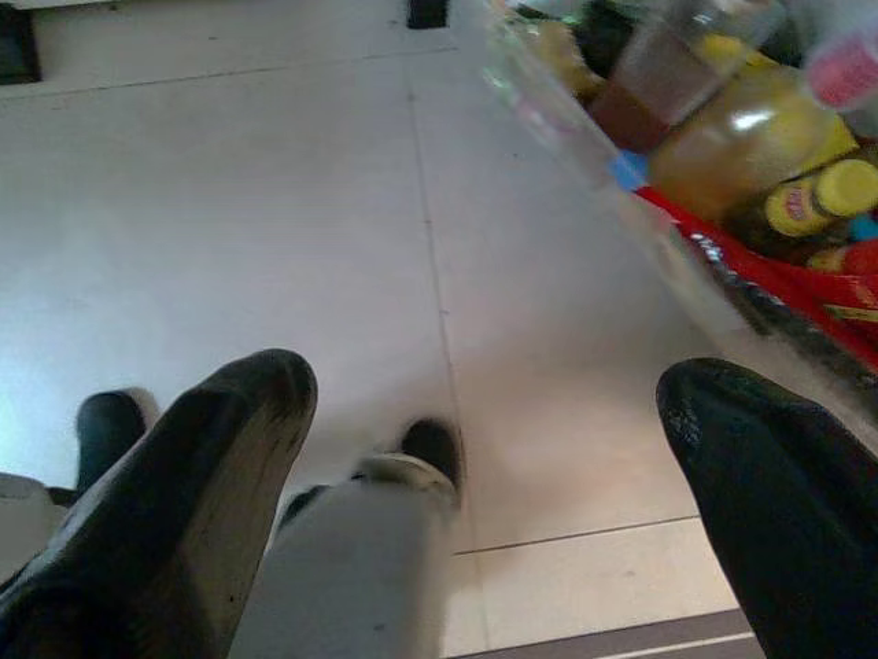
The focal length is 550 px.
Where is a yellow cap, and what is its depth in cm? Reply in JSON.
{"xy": [848, 188], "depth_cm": 28.0}
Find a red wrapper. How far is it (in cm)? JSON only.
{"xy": [782, 282], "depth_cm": 29.4}
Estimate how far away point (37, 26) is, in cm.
63.5
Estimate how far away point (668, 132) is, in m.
0.340
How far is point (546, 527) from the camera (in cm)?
61.0
